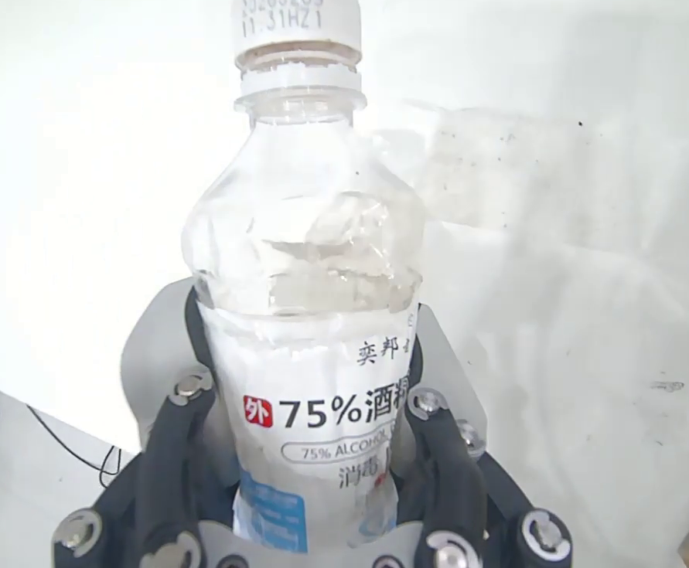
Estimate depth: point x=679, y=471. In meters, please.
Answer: 0.160
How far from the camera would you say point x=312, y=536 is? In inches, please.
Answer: 3.6
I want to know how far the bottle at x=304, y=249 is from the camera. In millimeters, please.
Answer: 80
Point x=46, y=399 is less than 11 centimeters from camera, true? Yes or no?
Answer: no
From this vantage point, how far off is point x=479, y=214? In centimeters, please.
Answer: 16.3
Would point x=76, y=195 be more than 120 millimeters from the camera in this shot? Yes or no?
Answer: yes
